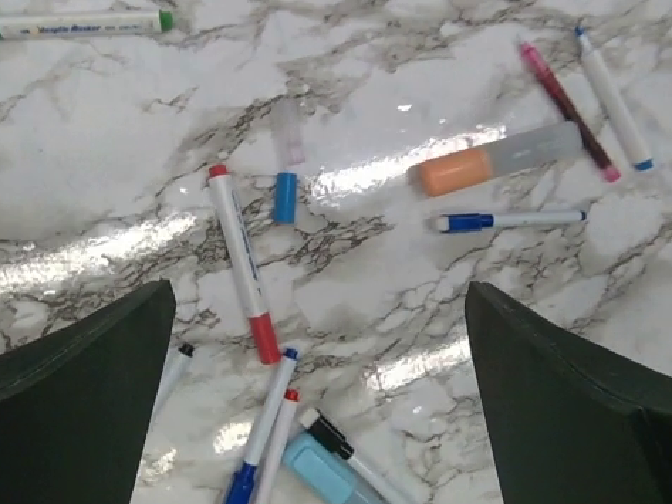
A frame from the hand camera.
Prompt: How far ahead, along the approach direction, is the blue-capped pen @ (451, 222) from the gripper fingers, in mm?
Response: 148

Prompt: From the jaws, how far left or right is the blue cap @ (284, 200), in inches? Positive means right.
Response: -1.1

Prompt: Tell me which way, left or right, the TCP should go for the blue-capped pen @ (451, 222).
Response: right

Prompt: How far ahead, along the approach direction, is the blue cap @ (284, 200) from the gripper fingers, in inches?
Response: 5.7

